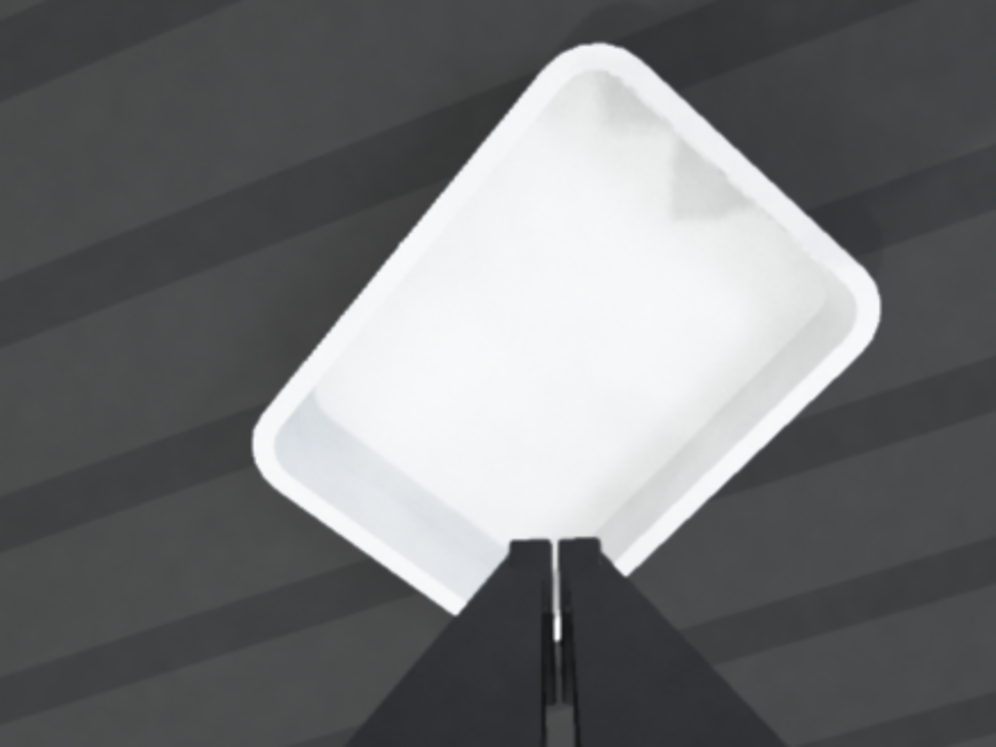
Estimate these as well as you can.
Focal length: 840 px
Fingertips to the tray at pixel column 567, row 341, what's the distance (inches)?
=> 4.6 inches
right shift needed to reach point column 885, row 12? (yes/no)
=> Yes
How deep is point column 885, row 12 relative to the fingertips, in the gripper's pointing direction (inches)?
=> 4.8 inches
